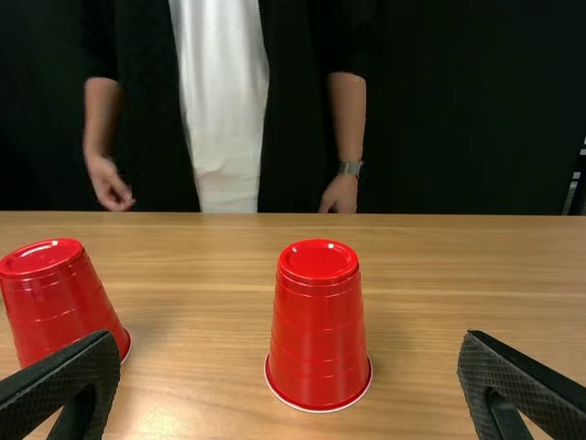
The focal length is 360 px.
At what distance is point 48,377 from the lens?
2.71 inches

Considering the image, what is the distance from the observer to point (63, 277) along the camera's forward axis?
0.285 meters

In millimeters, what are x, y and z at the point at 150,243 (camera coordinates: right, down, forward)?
(-214, 34, 556)

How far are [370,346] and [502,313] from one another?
0.157 m

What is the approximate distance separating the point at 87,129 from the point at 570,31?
108.0 centimetres

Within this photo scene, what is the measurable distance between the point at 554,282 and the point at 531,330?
11.1 cm

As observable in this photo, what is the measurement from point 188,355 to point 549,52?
1.004 meters

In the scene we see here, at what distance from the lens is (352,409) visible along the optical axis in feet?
0.920

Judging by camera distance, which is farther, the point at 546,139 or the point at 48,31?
the point at 546,139

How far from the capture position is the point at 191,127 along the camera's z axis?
612 mm

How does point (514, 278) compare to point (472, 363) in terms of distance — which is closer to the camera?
point (472, 363)

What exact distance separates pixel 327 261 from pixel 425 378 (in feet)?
0.465

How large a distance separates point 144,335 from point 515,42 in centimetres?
96.7

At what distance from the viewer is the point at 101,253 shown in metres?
0.533

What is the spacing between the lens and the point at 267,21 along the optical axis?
548 millimetres

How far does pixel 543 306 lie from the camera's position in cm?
38.5

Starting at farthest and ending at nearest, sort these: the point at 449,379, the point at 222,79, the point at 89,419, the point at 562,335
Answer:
1. the point at 222,79
2. the point at 562,335
3. the point at 449,379
4. the point at 89,419

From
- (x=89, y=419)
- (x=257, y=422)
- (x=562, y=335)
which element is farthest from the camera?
(x=562, y=335)

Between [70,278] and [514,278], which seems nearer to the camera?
[70,278]

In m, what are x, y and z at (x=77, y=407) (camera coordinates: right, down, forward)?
(-0.049, 0.044, 0.083)

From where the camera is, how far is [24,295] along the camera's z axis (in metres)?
0.274

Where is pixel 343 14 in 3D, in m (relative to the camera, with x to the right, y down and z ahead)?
(0.096, -0.351, 0.597)

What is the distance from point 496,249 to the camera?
19.65 inches
